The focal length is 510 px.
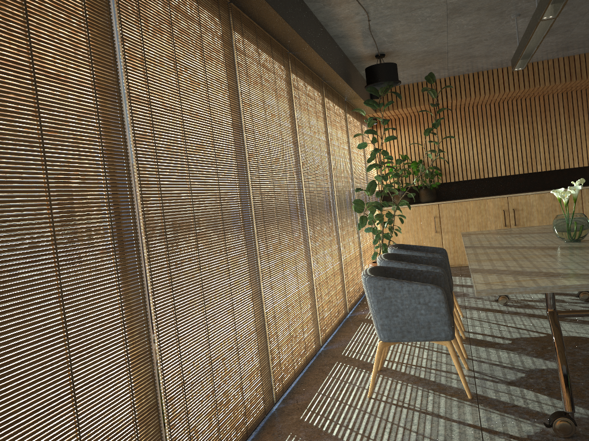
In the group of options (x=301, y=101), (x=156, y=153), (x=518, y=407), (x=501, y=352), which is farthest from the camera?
(x=301, y=101)

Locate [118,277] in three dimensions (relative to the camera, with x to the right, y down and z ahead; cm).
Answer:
(-77, 25, 223)

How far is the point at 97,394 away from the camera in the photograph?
2038mm

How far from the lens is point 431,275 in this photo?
4266 millimetres

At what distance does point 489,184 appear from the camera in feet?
33.7

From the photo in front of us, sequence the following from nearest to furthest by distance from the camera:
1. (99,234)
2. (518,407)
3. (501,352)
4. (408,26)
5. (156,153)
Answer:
(99,234) → (156,153) → (518,407) → (501,352) → (408,26)

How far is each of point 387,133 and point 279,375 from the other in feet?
24.7

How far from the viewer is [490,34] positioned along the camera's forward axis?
22.3 feet

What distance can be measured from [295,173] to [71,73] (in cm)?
327

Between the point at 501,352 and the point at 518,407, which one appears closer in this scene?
the point at 518,407

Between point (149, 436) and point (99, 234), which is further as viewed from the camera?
point (149, 436)

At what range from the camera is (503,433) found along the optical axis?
10.1 ft

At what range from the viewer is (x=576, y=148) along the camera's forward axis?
9.77 m

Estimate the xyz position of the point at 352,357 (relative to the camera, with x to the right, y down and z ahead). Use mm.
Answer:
(556, 1320, 4908)

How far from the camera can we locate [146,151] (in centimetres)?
254

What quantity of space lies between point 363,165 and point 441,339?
224 inches

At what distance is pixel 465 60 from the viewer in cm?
801

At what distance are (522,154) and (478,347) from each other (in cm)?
627

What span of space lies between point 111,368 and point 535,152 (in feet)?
32.1

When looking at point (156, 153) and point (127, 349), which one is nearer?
point (127, 349)

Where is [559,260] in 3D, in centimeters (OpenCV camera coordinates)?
(185, 28, 357)

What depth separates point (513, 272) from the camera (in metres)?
3.29

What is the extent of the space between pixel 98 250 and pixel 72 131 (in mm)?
496
